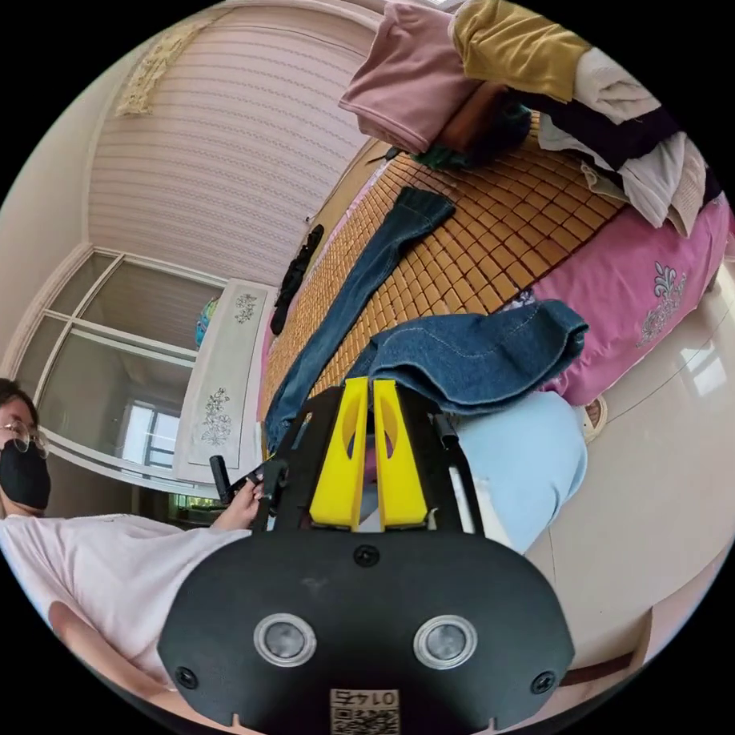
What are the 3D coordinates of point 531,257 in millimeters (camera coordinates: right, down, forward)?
(189, -130, 202)

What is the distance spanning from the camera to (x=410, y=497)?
6.1 cm

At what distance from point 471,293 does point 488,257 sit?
5.7 centimetres

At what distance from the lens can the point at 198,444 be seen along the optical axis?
114.0cm

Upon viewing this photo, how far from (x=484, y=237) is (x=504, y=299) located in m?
0.111

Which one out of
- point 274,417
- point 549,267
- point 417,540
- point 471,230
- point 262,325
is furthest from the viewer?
point 262,325

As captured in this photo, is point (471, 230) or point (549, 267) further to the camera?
point (471, 230)

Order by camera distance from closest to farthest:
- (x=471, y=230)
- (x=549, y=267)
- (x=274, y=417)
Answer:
(x=549, y=267) → (x=471, y=230) → (x=274, y=417)

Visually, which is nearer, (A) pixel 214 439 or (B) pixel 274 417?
(B) pixel 274 417

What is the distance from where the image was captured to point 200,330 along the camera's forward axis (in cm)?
181.1

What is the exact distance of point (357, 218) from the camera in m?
0.736

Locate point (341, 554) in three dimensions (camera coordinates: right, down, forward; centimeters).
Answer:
(-0.6, 4.4, 4.2)

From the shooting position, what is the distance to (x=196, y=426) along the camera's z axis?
119.4 cm

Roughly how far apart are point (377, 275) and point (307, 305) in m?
0.581

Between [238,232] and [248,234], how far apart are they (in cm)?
9.9

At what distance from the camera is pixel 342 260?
0.730 metres

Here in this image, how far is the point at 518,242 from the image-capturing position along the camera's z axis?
0.218m

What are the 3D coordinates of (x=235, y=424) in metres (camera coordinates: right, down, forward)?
(-0.894, 0.378, 1.329)

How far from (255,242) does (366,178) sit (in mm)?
1487

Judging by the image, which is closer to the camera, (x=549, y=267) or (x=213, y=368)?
(x=549, y=267)

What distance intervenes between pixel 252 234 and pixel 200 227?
21.68 inches

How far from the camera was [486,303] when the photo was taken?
0.247 m

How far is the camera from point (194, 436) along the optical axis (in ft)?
3.784
